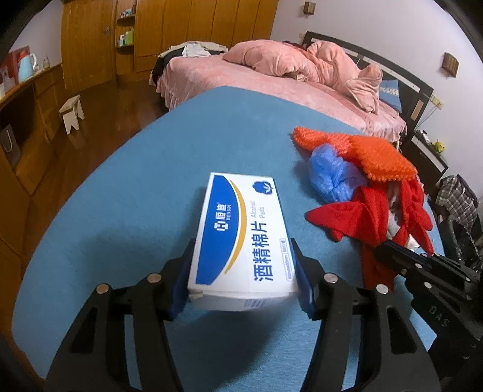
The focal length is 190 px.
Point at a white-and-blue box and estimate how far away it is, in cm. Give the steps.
Position in the image: (241, 235)
Edge pixels: (195, 240), (290, 246)
Size in pixels = sqrt((290 - 195)^2 + (246 - 240)^2) = 95 px
True size ≈ 5.4 cm
Distance from the camera = focal length * true size / size in pixels = 190 * 5.4 / 95 = 10.8 cm
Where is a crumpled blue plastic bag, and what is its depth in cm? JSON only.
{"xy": [331, 176], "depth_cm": 18.3}
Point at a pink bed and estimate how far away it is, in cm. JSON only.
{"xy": [272, 81], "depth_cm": 71.1}
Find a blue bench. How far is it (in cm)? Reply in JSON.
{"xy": [135, 181], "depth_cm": 17.6}
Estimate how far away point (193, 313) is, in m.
0.11
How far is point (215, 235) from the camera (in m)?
0.10
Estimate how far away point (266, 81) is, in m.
0.68
